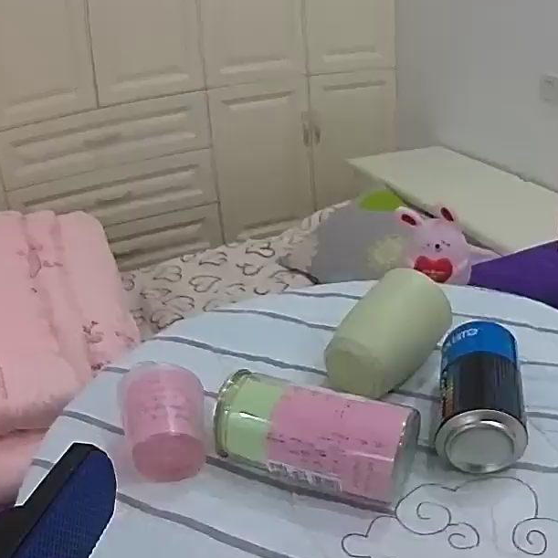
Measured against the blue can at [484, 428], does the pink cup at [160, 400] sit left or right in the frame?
left
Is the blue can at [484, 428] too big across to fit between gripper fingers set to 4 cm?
yes
